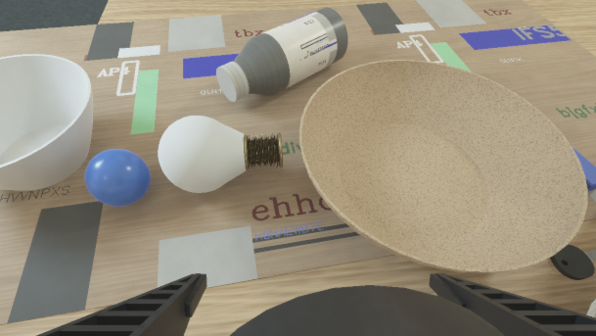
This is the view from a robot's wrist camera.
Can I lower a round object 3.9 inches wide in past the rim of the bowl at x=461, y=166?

Yes

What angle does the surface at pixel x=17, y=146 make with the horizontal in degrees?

1 degree

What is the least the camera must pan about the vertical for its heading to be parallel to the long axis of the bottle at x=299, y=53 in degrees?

44 degrees

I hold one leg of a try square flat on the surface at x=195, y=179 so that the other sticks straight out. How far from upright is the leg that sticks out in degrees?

78 degrees

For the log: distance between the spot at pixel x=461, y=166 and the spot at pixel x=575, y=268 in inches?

3.8 inches

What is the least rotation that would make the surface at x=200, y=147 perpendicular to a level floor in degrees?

56 degrees

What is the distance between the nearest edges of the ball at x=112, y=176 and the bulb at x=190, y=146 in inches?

0.4 inches

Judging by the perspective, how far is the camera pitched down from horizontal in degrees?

52 degrees

